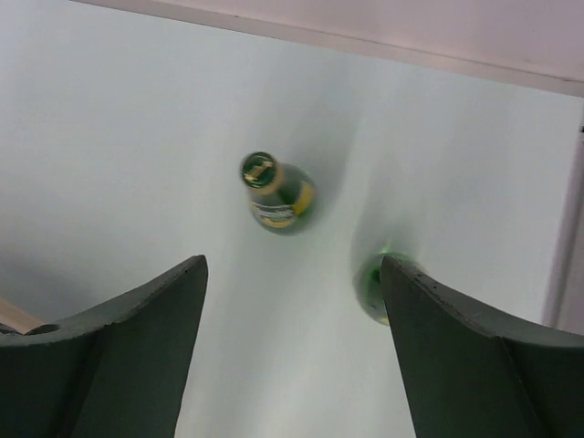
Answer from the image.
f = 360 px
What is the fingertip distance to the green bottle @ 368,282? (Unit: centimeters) 19.8
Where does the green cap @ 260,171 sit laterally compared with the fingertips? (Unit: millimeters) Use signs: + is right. -22
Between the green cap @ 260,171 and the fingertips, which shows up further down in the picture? The fingertips.
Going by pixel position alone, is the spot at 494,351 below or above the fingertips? Below.
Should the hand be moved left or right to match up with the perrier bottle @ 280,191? left
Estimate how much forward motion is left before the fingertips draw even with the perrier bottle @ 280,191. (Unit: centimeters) 10.6
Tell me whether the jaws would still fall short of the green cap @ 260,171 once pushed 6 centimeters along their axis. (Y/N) Y.
